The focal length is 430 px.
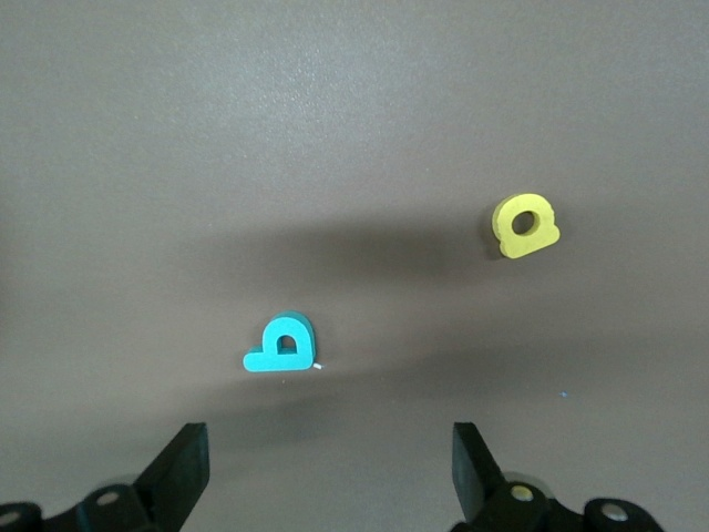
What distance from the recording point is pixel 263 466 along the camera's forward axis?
0.214 meters

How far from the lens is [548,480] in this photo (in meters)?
0.218

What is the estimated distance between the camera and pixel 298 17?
0.166m

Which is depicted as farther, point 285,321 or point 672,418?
point 672,418

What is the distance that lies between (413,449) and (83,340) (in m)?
0.165

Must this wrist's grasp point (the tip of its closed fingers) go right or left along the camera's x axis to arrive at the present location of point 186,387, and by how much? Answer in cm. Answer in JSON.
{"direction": "left", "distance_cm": 7.1}

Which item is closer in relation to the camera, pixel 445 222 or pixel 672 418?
pixel 445 222

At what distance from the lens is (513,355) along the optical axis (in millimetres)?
201

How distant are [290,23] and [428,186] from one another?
8.4cm

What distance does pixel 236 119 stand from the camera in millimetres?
175

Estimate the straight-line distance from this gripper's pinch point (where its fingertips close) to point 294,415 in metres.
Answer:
0.048

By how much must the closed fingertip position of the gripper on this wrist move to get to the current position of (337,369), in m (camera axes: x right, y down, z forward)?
(0.001, -0.016, 0.037)

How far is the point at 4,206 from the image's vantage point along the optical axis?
182mm

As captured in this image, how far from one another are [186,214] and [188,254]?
1.7 cm

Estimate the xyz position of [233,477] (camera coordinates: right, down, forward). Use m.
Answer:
(-0.063, 0.104, 0.215)

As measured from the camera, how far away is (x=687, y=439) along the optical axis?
21.3cm

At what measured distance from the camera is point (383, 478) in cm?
21.6

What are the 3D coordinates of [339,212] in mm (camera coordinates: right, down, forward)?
(-8, -25, 184)

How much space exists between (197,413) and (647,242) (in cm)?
22.2

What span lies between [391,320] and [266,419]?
7.8 centimetres

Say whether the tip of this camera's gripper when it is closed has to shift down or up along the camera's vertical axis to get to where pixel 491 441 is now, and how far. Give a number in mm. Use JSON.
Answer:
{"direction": "down", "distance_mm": 23}

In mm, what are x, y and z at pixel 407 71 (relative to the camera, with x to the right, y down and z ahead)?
(20, -80, 171)

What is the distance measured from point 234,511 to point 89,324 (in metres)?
0.119

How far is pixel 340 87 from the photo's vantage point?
17.2cm

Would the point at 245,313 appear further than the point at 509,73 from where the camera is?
Yes
